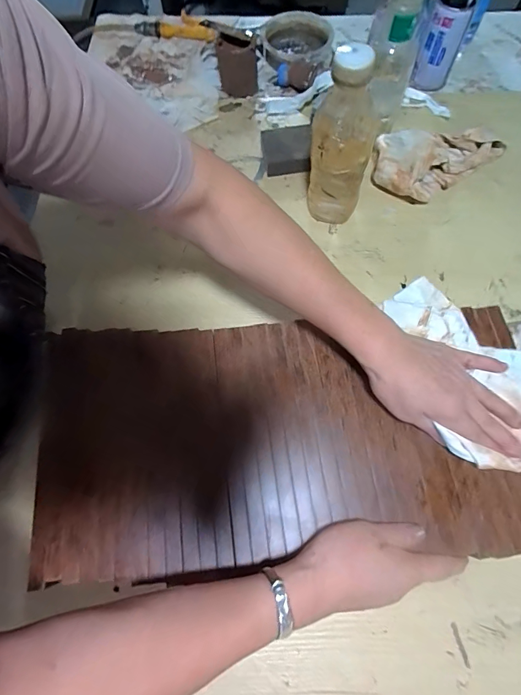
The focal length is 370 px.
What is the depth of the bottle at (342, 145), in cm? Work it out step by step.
Opposite edges: (368, 45), (318, 221)
True span ≈ 22.1 cm
Span in pixels = √((368 - 318)² + (221 - 45)²) = 183 px
Depth = focal length × true span / span in pixels = 370 × 22.1 / 183 = 44.7 cm
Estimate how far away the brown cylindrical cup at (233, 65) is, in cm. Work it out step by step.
Opposite edges: (229, 43), (236, 98)
True span ≈ 9.6 cm
Span in pixels = √((236 - 229)² + (98 - 43)²) = 55 px
Depth = focal length × true span / span in pixels = 370 × 9.6 / 55 = 64.6 cm
